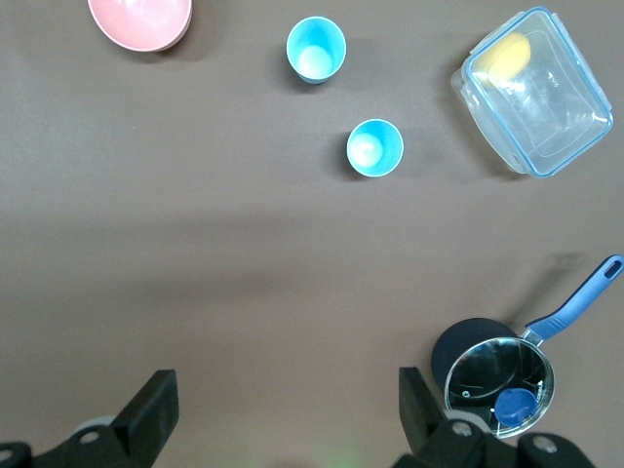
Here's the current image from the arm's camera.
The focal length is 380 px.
* **pixel of the saucepan:** 498,385
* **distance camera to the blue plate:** not in view
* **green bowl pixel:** no green bowl visible
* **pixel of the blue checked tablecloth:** not in view
* **point 497,187 distance from point 2,241:** 80.2cm
